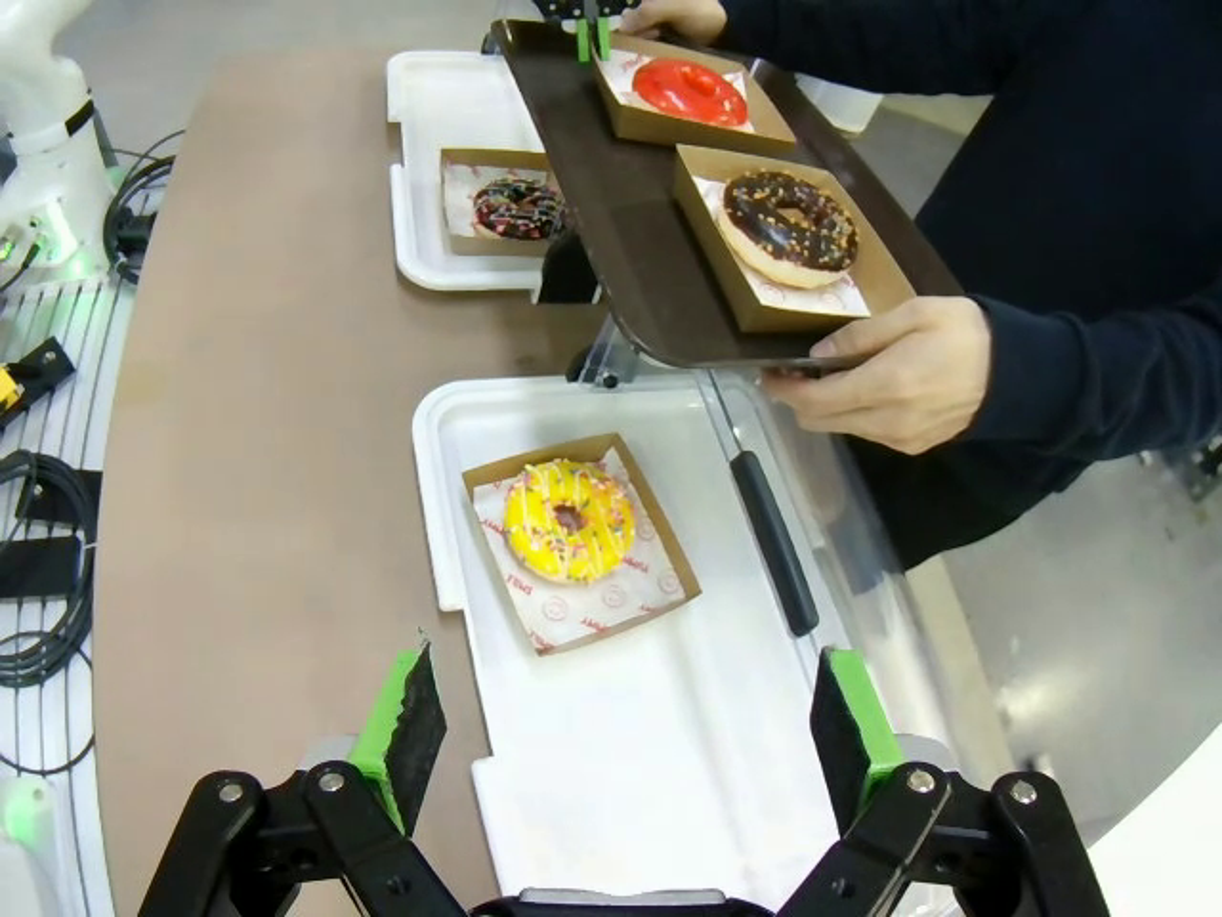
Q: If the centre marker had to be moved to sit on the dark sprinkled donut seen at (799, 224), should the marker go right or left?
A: Right.
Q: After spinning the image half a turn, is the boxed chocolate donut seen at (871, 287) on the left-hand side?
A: Yes.
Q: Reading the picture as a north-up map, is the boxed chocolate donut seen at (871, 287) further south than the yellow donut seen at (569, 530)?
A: No.
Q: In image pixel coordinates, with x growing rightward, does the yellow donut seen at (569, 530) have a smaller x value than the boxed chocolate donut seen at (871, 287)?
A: Yes.
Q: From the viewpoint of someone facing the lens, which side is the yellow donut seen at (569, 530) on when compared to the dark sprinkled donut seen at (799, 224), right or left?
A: Right.
